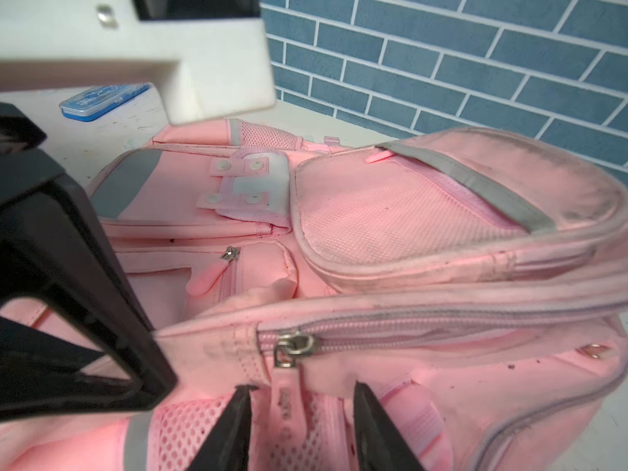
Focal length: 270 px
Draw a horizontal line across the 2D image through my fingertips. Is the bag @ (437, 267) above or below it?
Above.
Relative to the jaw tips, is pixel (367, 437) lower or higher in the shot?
Lower.
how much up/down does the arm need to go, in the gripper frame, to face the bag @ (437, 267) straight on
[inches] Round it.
1 in up.
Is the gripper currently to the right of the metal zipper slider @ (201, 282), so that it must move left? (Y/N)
Y.
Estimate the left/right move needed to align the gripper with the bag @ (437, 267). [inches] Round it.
3 in right.
